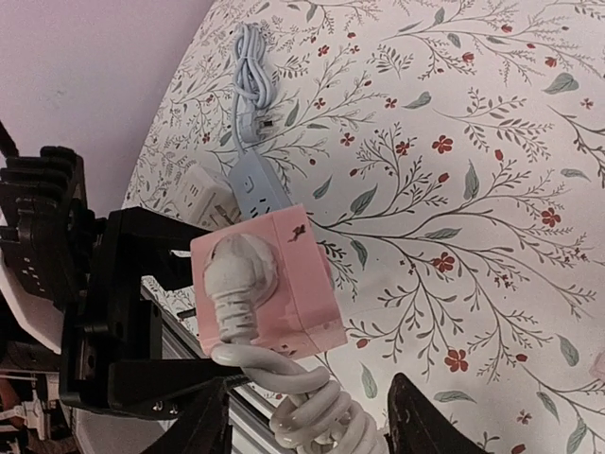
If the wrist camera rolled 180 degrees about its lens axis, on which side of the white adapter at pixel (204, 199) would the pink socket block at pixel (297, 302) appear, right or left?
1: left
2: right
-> 1
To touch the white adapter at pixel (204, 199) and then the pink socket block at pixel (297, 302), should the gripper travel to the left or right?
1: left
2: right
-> 2
